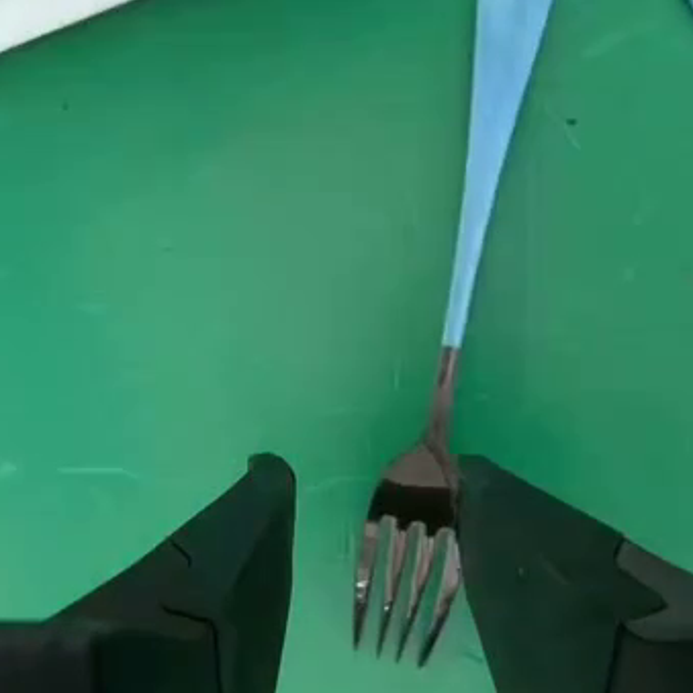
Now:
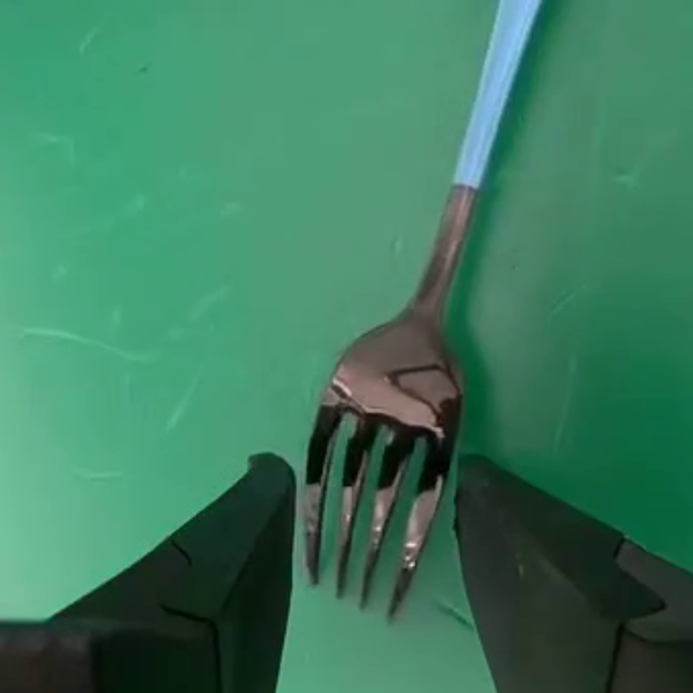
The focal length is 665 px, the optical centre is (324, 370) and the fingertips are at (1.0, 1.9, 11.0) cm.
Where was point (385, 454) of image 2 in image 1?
[414, 551]
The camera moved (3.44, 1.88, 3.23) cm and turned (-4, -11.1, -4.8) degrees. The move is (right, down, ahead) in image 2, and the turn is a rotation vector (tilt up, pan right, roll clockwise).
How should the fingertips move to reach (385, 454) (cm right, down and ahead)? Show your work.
In image 1: (414, 551)
Lens distortion: small
With the camera's turn undone = (414, 551) rotated by (4, 11.1, 4.8) degrees = (533, 521)
Disparity in x = 533 − 385 = 148 px
Pixels from centre = 533 − 324 = 209 px
Depth = (focal length × move right − pixels from centre × move ahead) / disparity = (665 × 3.44 − 209 × 3.23) / 148 = (2287.6 − 675.07) / 148 = 1612.53 / 148 = 10.9 cm
Right of the camera = (x − centre x) × depth / focal length = (385 − 324) × 10.9 / 665 = 1.0 cm
Down from the camera = (y − centre y) × depth / focal length = (454 − 370) × 10.9 / 665 = 1.4 cm
Offset = (right, down, depth) − fingertips = (1.0, 1.4, 10.9) − (1.0, 1.9, 11.0) = (0.0, -0.5, -0.1) cm
Would the fingertips close on that exact spot? yes
